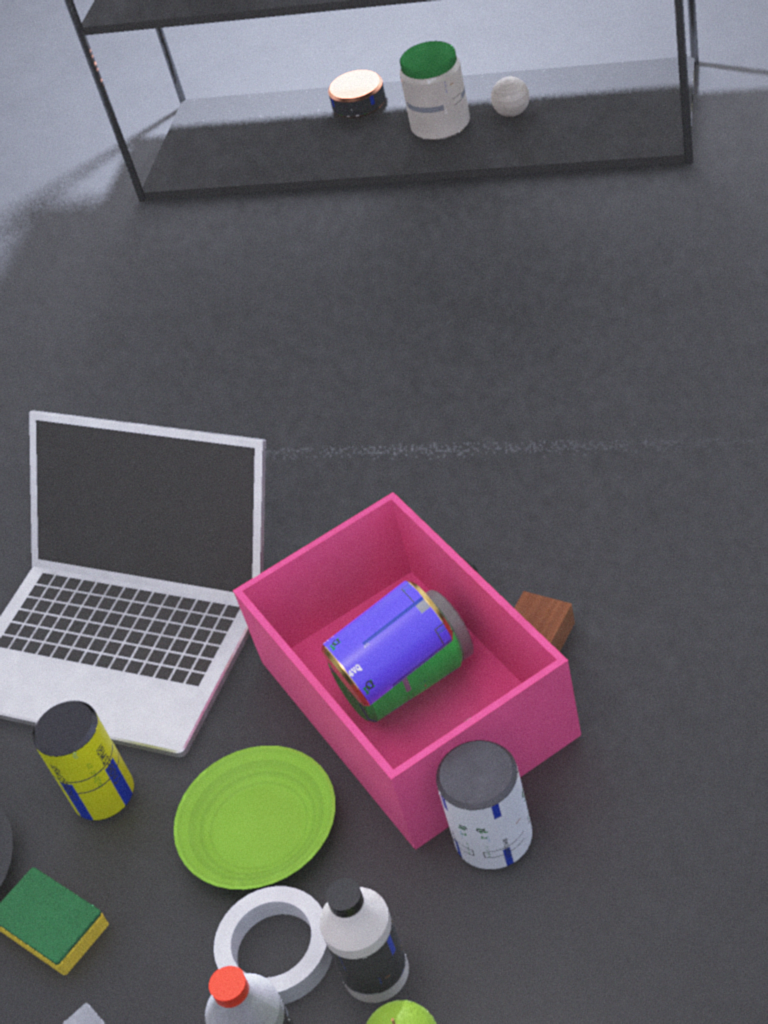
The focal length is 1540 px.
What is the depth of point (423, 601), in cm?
145.2
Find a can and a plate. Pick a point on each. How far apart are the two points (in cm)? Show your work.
Can: at (484, 804), depth ~ 135.1 cm
Plate: at (254, 817), depth ~ 151.5 cm
Difference across the image ~ 22.1 cm
Depth difference = 151.5 - 135.1 = 16.4 cm
Distance = sqrt(difference across the image**2 + depth difference**2) = sqrt(22.1**2 + 16.4**2) = 27.5 cm
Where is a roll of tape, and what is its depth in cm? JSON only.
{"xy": [263, 909], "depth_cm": 143.0}
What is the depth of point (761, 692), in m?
1.504
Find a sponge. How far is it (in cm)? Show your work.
Pixel: (50, 920)
Opposite edges: (28, 950), (69, 891)
Size in the image = sqrt((69 - 28)**2 + (950 - 891)**2) = 72 px
Actual size ~ 6.5 cm
Distance from the camera = focal length * actual size / size in the image = 1540 * 6.5 / 72 = 139.0 cm
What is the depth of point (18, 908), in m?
1.469
